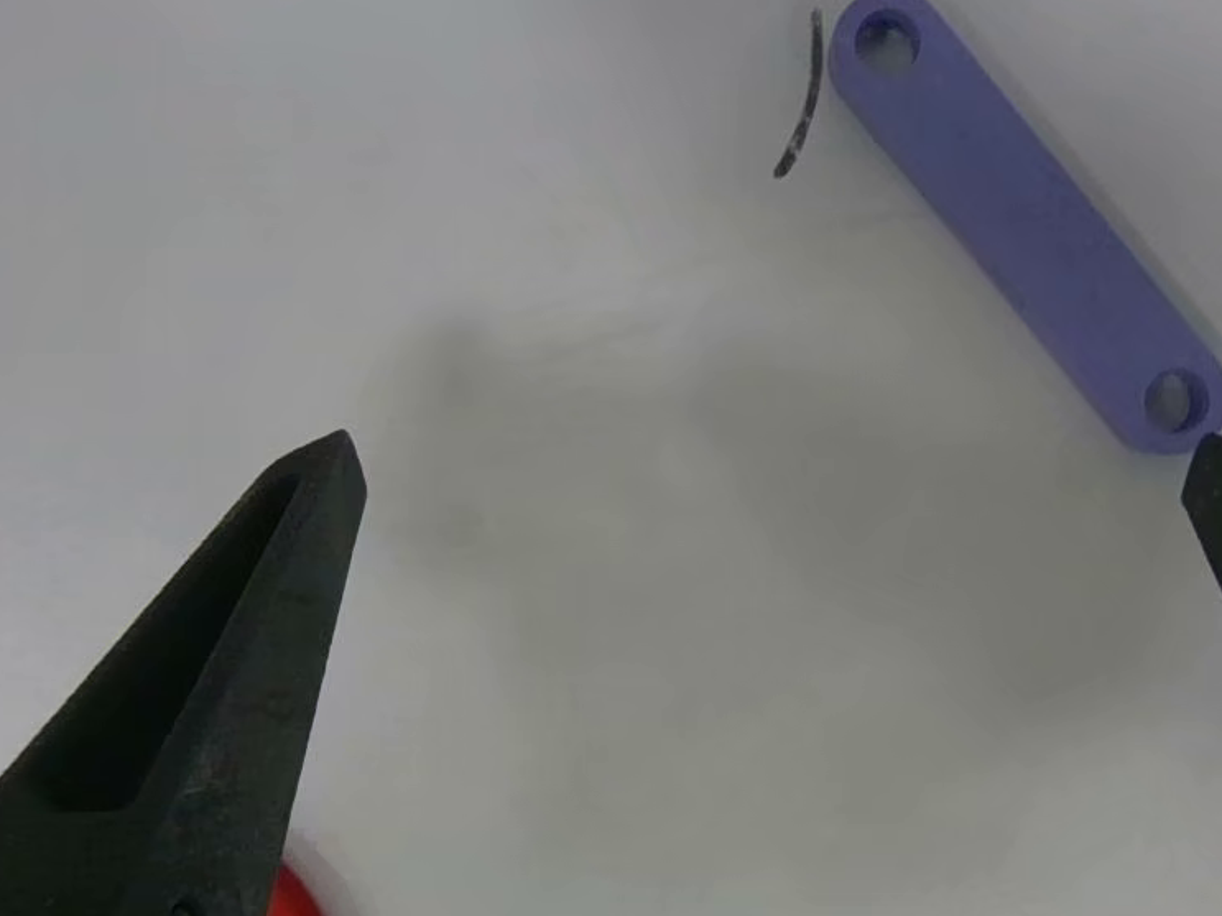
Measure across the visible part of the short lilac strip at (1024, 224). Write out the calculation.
Actual size ≈ 1.9 cm
Opposite edges: (977, 264), (1076, 182)
Size in pixels = √((1076 − 977)² + (264 − 182)²) = 129 px
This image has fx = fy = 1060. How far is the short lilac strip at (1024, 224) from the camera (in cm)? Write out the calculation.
Distance from the camera = focal length × actual size / size in pixels = 1060 × 1.9 / 129 = 15.6 cm
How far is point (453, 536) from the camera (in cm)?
17.7
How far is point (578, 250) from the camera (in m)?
0.174
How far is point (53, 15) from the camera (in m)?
0.174
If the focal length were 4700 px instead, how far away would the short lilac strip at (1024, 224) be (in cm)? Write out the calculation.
Distance from the camera = focal length × actual size / size in pixels = 4700 × 1.9 / 129 = 69.2 cm
